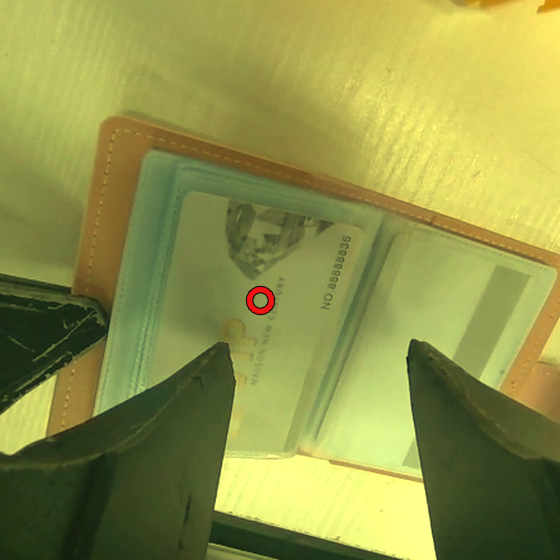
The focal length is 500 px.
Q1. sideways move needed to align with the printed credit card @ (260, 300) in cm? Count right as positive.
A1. -1.8

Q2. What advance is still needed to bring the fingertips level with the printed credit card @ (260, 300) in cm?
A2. 1.1

